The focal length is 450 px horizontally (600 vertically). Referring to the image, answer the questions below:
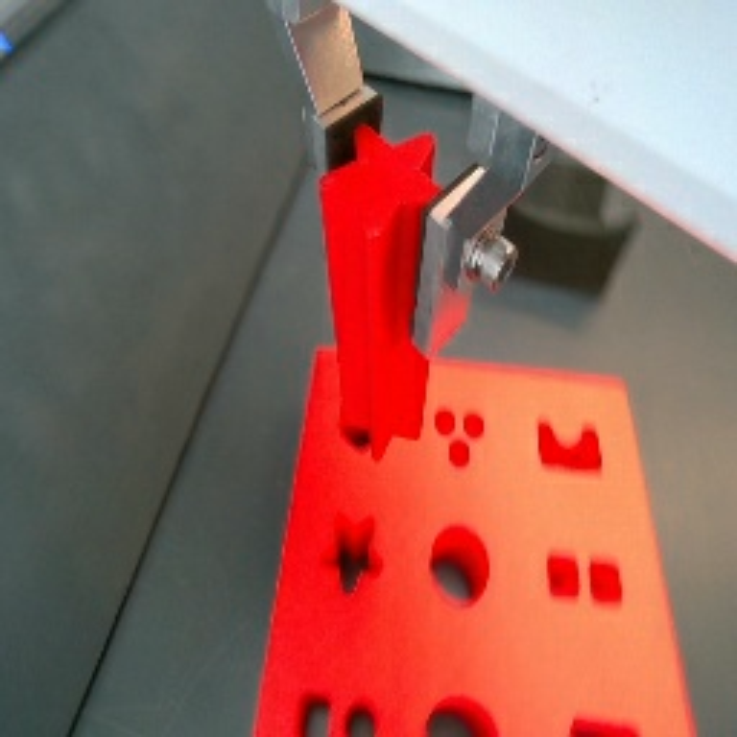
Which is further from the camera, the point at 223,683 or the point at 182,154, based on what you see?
the point at 182,154

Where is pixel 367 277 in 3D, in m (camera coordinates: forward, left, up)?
(0.119, -0.002, 0.018)

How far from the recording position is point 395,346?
13.4cm

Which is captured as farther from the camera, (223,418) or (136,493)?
(223,418)

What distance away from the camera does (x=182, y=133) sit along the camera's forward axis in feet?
1.306

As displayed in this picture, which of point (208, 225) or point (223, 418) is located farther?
point (208, 225)

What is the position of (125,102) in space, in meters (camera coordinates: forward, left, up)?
(0.364, 0.191, 0.165)

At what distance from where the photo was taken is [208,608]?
0.310 m

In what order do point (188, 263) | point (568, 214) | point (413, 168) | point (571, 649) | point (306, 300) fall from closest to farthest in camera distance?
point (413, 168), point (571, 649), point (188, 263), point (306, 300), point (568, 214)

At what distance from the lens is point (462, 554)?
302mm

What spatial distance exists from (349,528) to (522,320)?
232 mm

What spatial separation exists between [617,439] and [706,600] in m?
0.105

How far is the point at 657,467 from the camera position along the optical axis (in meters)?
0.353

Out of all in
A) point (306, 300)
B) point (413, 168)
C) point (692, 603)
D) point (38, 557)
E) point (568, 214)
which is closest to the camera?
point (413, 168)

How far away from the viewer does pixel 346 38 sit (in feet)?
0.401

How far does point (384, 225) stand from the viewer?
112 millimetres

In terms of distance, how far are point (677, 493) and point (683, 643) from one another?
8.5 cm

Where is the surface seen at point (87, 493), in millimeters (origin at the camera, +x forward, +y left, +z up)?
(301, 183, -62)

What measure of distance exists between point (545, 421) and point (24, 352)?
349 mm

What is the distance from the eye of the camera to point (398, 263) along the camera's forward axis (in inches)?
4.77

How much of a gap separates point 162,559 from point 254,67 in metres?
0.375

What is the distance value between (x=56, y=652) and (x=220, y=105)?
36.3 centimetres

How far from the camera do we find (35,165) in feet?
1.016
